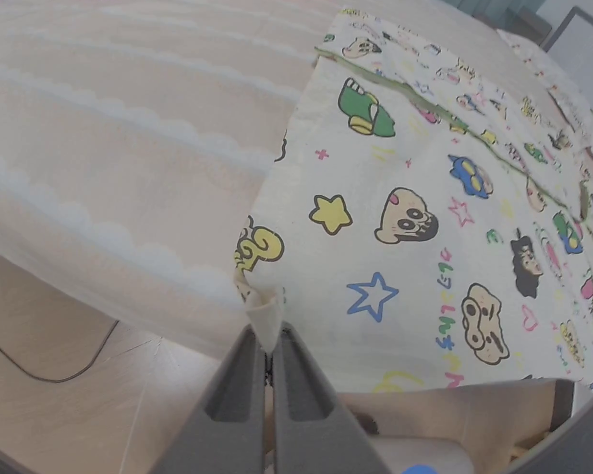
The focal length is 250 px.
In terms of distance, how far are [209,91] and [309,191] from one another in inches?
4.30

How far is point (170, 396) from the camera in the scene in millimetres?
410

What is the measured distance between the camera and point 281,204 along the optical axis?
0.426ft

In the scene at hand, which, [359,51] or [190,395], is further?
[190,395]

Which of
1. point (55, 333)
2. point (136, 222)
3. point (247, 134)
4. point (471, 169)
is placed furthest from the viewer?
point (55, 333)

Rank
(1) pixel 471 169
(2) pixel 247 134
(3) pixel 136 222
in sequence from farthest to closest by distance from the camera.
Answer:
(1) pixel 471 169, (2) pixel 247 134, (3) pixel 136 222

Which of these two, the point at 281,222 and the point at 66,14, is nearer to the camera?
the point at 281,222

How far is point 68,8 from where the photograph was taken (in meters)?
0.159

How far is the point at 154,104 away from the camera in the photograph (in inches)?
5.44

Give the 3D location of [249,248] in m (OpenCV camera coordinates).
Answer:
(-0.022, 0.006, 0.120)

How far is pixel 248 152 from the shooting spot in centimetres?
14.3

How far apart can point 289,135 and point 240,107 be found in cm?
4.4

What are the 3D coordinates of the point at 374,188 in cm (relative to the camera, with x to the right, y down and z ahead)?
(4.8, -2.9, 15.0)

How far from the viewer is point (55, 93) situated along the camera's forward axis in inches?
4.64

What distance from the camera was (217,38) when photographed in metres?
0.191

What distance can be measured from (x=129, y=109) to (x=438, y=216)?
0.221 m

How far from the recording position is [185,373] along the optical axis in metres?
0.442

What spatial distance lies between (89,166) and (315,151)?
0.140 meters

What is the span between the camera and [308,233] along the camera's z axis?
0.130 meters

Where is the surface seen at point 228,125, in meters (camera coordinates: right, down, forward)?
(-0.044, -0.072, 0.147)

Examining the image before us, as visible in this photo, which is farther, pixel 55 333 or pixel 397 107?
pixel 55 333

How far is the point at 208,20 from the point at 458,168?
0.298 meters

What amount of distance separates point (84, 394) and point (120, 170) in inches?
21.13
